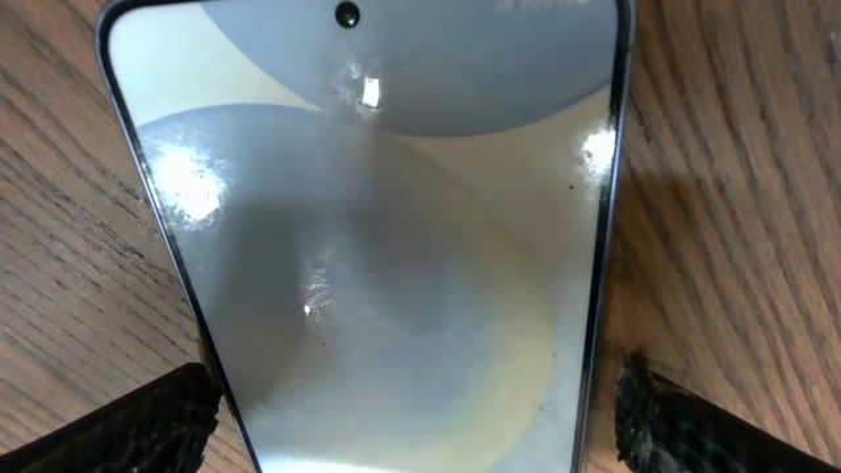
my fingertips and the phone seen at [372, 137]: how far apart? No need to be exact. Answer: 6 cm
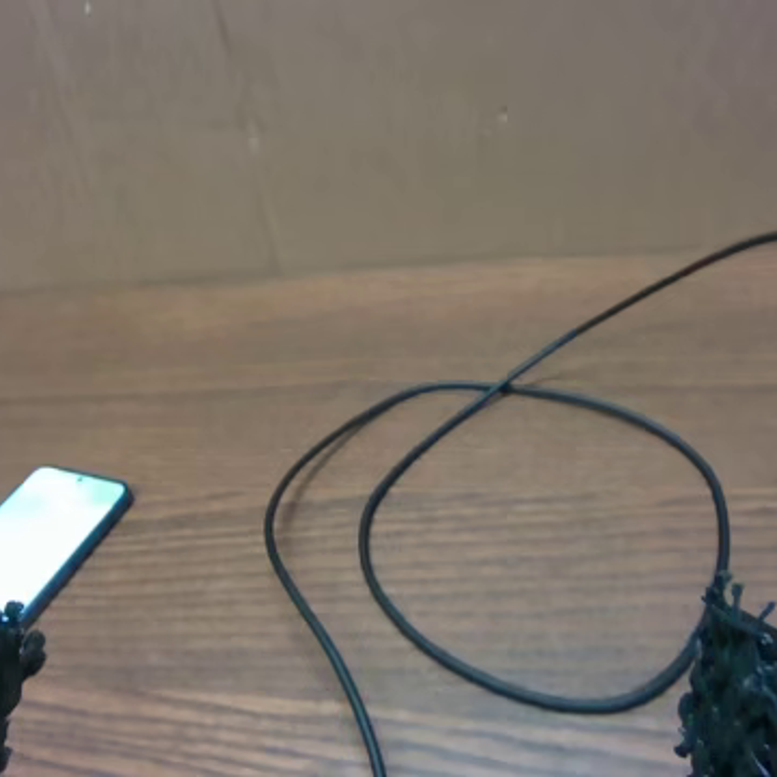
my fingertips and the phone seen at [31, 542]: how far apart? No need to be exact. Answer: 34 cm
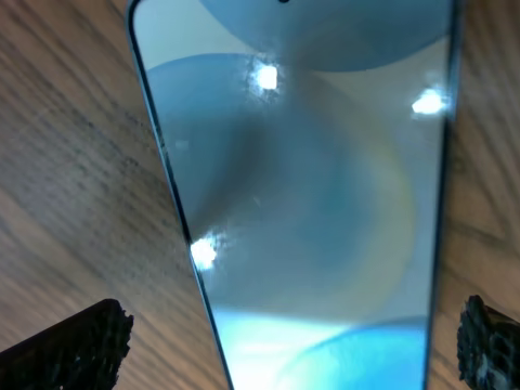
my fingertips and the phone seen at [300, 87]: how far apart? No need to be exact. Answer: 6 cm
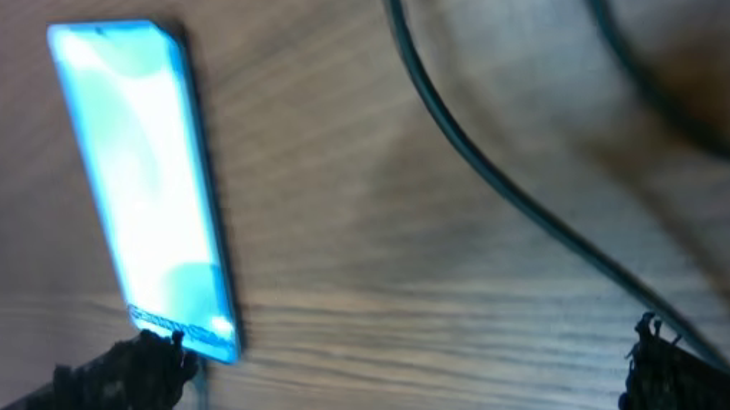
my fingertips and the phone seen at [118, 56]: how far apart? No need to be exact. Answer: 17 cm
